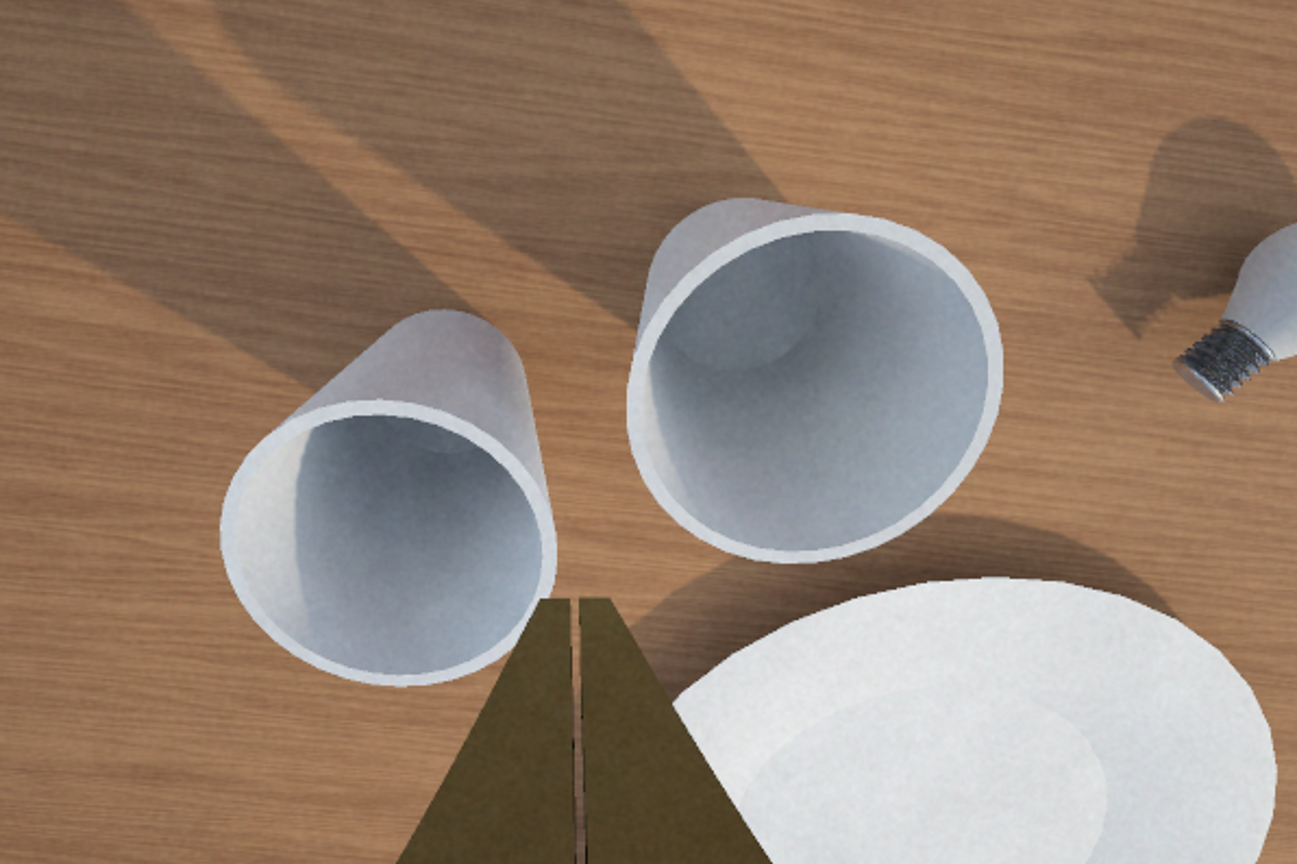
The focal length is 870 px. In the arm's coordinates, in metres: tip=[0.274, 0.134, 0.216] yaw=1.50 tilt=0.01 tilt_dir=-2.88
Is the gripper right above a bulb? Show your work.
Bulb: pixel (1285, 305)
Where the gripper would land: (569, 296)
Error right in the picture ≈ 0.184 m
Error up in the picture ≈ 0.001 m
Picture right, in the arm's axes = (cos(yaw), sin(yaw)) = (cos(1.50), sin(1.50)) = (0.071, 0.997)
Picture up, in the arm's axes = (-sin(yaw), cos(yaw)) = (-0.997, 0.071)
Move = error right × picture right + error up × picture up = 0.184 × (0.071, 0.997) + 0.001 × (-0.997, 0.071) = (0.012, 0.184) m
Goal = tip + move = (0.274, 0.134) + (0.012, 0.184) = (0.286, 0.318) m
Length of the move = √(0.012² + 0.184²) = 0.184 m
Lined up (within 0.02 m)? 0.184 ≥ 0.02, so no
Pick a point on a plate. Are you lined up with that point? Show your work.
Plate: pixel (993, 788)
Where the gripper would land: (569, 296)
Error right in the picture ≈ 0.153 m
Error up in the picture ≈ -0.190 m
Picture right, in the arm's axes = (cos(yaw), sin(yaw)) = (cos(1.50), sin(1.50)) = (0.071, 0.997)
Picture up, in the arm's axes = (-sin(yaw), cos(yaw)) = (-0.997, 0.071)
Move = error right × picture right + error up × picture up = 0.153 × (0.071, 0.997) + (-0.190) × (-0.997, 0.071) = (0.200, 0.139) m
Goal = tip + move = (0.274, 0.134) + (0.200, 0.139) = (0.474, 0.273) m
Length of the move = √(0.200² + 0.139²) = 0.244 m
Lined up (within 0.02 m)? 0.244 ≥ 0.02, so no
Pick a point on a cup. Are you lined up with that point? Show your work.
Cup: pixel (808, 379)
Where the gripper would land: (569, 296)
Error right in the picture ≈ 0.063 m
Error up in the picture ≈ -0.019 m
Picture right, in the arm's axes = (cos(yaw), sin(yaw)) = (cos(1.50), sin(1.50)) = (0.071, 0.997)
Picture up, in the arm's axes = (-sin(yaw), cos(yaw)) = (-0.997, 0.071)
Move = error right × picture right + error up × picture up = 0.063 × (0.071, 0.997) + (-0.019) × (-0.997, 0.071) = (0.023, 0.061) m
Goal = tip + move = (0.274, 0.134) + (0.023, 0.061) = (0.297, 0.195) m
Length of the move = √(0.023² + 0.061²) = 0.065 m
Lined up (within 0.02 m)? 0.065 ≥ 0.02, so no
